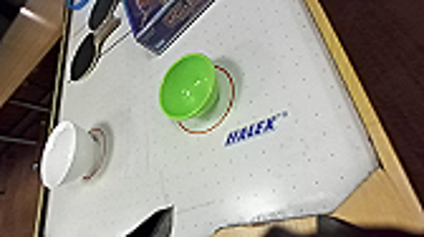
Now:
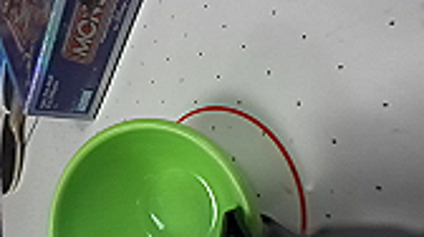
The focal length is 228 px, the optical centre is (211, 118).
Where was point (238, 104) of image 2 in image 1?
[226, 68]
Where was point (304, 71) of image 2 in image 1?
[249, 64]
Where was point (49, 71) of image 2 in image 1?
[153, 25]
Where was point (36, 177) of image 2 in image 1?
[104, 76]
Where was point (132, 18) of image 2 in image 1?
[197, 15]
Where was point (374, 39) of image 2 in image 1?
[269, 61]
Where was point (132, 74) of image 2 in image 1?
[188, 41]
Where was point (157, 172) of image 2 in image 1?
[186, 84]
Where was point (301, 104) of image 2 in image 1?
[244, 74]
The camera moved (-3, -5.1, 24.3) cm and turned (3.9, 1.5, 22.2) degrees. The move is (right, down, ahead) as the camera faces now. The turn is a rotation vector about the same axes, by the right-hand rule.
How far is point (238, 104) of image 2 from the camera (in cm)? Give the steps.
Match in image 1: (226, 68)
Lens distortion: small
With the camera's turn undone = (226, 68) rotated by (-3.9, -1.5, -22.2) degrees = (203, 83)
Parallax in x = 203 - 238 = -35 px
Pixels from centre = 203 - 211 = -8 px
Depth = (focal length · move right - pixels from centre · move ahead) / parallax = (228 · (-3) - (-8) · 24.3) / (-35) = (-684 - (-194.4)) / (-35) = -489.6 / (-35) = 14.0 cm
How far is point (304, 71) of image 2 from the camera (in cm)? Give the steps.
Match in image 1: (249, 64)
Lens distortion: small
With the camera's turn undone = (249, 64) rotated by (-3.9, -1.5, -22.2) degrees = (223, 71)
Parallax in x = 223 - 304 = -81 px
Pixels from centre = 223 - 211 = 12 px
Depth = (focal length · move right - pixels from centre · move ahead) / parallax = (228 · (-3) - 12 · 24.3) / (-81) = (-684 - 291.6) / (-81) = -975.6 / (-81) = 12.0 cm
